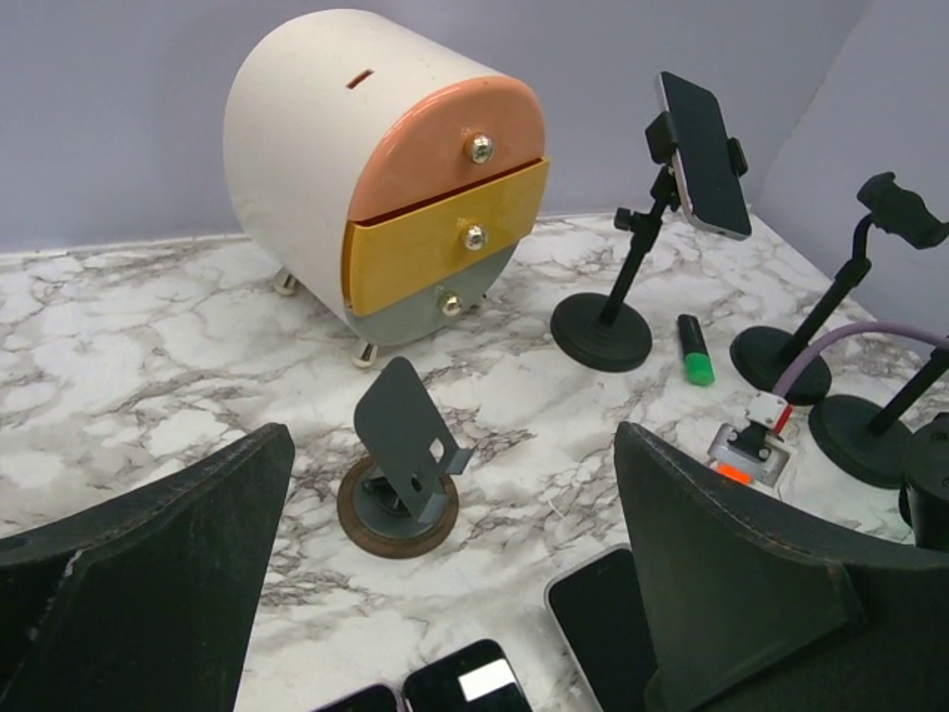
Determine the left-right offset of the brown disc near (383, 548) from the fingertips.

63 millimeters to the left

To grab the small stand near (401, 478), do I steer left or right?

left

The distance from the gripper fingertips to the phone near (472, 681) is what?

283 millimeters

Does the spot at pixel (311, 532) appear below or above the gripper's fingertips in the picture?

below

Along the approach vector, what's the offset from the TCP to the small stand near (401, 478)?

104 millimeters

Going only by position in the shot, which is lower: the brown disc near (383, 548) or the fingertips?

the brown disc near (383, 548)

